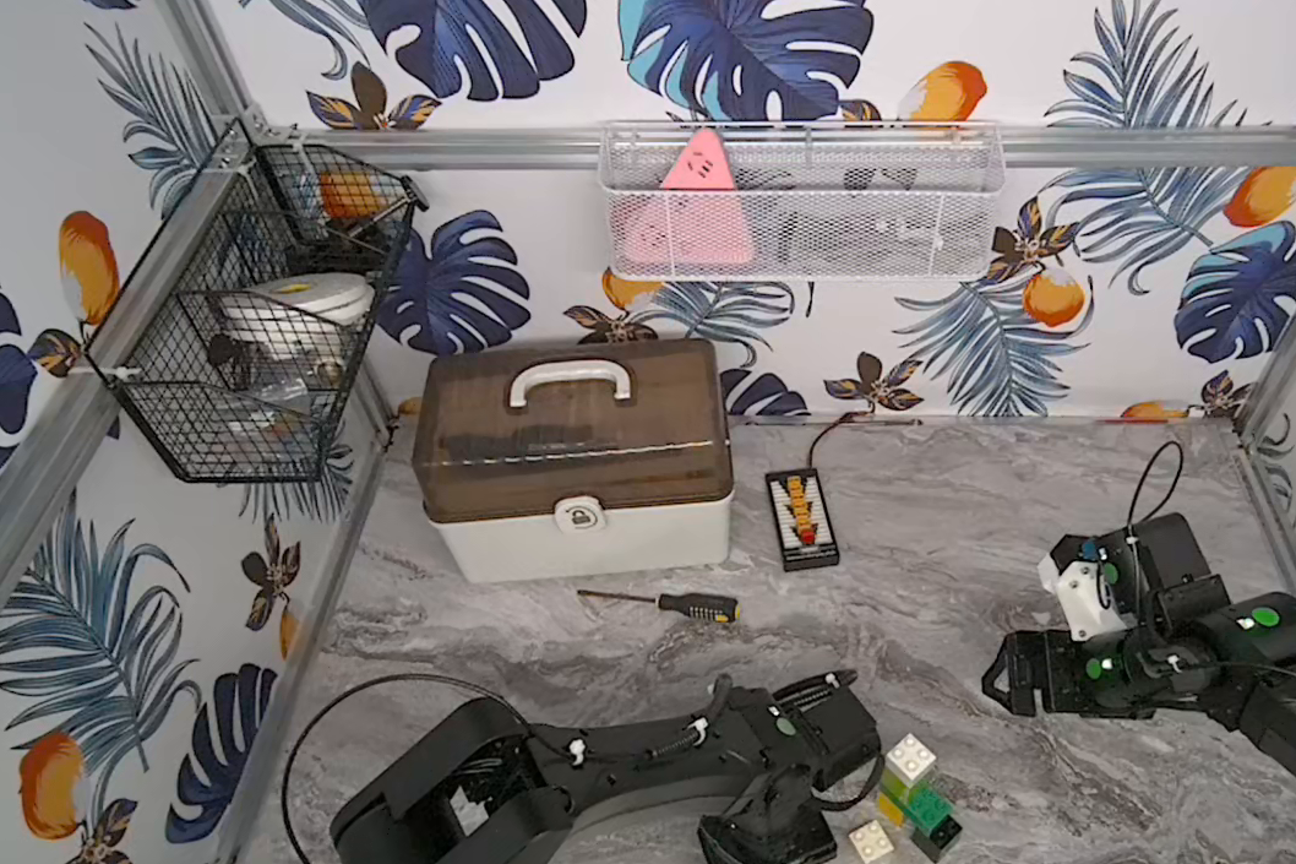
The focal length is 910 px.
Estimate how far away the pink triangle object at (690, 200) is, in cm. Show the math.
Actual span ≈ 11.8 cm
Edges: (690, 139), (690, 262)
Span in pixels = 262 - 139 = 123 px
Depth = focal length · actual span / span in pixels = 910 · 11.8 / 123 = 87.3 cm
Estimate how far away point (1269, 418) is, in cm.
122.3
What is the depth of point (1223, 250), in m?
1.06
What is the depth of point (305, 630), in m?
1.08
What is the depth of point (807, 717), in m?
0.72
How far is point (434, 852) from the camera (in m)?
0.48
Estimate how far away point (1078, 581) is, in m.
0.75
